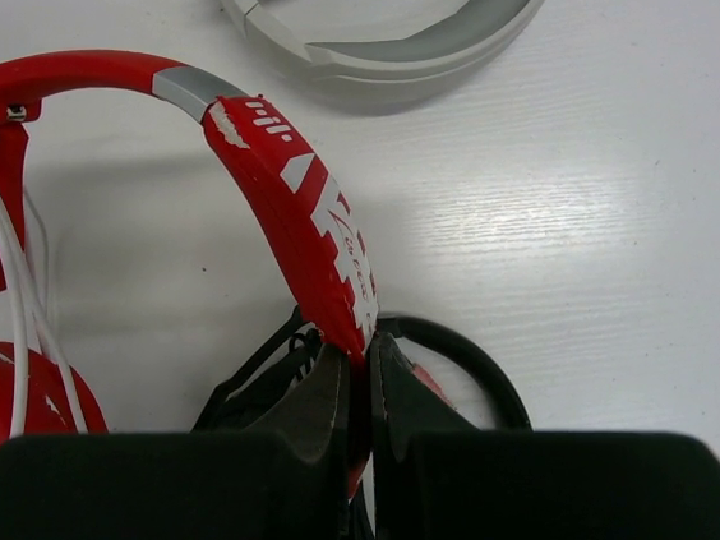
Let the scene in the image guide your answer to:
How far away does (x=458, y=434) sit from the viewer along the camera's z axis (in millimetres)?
34

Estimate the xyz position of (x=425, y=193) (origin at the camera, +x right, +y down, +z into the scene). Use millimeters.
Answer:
(38, -44, 289)

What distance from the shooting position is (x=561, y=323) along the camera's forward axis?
0.288 m

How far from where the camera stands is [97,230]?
30.5 centimetres

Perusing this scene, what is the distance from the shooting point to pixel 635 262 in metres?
0.283

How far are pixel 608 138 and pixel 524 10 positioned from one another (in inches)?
3.82

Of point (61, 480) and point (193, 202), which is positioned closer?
point (61, 480)

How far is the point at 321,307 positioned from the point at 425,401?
0.038 metres

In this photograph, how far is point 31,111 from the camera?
13.7 centimetres

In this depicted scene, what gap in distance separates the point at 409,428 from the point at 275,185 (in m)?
0.060

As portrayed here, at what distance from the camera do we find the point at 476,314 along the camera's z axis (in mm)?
292

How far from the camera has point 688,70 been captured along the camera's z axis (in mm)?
274

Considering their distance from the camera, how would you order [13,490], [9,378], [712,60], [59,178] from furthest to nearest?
1. [59,178]
2. [712,60]
3. [9,378]
4. [13,490]

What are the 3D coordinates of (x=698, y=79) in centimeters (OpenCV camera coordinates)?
(19.0, -10.7, 27.4)

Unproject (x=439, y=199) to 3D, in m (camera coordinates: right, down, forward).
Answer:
(0.046, -0.040, 0.289)

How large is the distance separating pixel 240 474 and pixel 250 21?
9.22 inches

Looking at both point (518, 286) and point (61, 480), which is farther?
point (518, 286)

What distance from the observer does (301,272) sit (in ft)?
0.383

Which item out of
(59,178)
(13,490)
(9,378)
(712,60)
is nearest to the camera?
(13,490)

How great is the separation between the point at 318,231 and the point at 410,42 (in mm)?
154

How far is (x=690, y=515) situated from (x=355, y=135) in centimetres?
27.7

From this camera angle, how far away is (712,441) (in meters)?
0.286

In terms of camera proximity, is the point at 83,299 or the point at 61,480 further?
the point at 83,299
